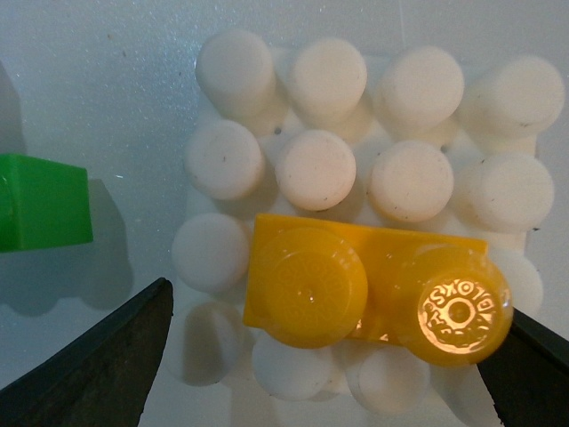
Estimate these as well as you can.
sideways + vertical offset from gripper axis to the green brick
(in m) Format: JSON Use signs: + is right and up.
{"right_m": -0.091, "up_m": 0.015}

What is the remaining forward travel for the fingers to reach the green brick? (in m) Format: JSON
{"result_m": 0.029}

